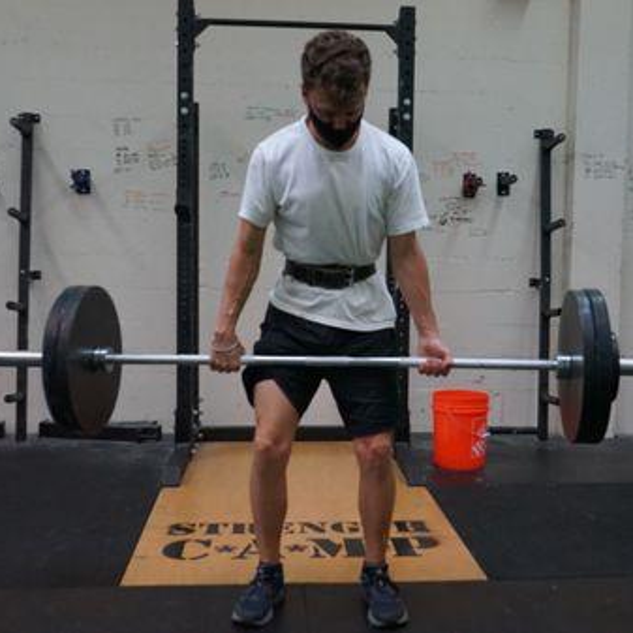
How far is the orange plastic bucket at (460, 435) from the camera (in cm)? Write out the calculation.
Edge pixels: (460, 388), (460, 472)
Real size ≈ 33.4 cm
Size in pixels = 472 − 388 = 84 px
Focal length ≈ 810 px
Depth = focal length × real size ÷ size in pixels = 810 × 33.4 ÷ 84 = 322.1 cm
